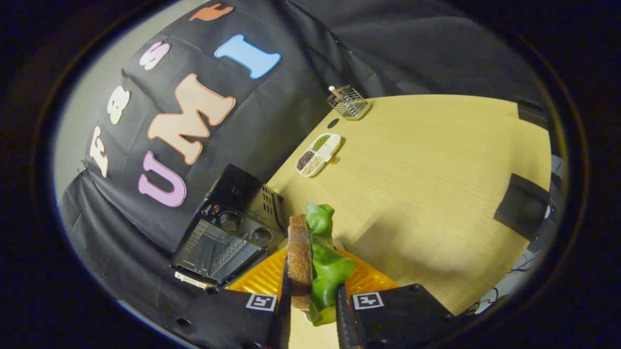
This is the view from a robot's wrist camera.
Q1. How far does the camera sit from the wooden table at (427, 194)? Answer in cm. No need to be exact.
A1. Approximately 19 cm.

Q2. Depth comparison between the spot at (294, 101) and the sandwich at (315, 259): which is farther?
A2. That would be the spot at (294, 101).

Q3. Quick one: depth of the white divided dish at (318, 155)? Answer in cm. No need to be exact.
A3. The camera is 46 cm from the white divided dish at (318, 155).

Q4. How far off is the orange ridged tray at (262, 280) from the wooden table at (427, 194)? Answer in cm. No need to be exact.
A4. Looks like 22 cm.

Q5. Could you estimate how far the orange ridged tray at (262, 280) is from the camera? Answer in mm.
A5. The depth is 85 mm.

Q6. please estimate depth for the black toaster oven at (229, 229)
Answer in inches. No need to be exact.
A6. Depth: 10 in.

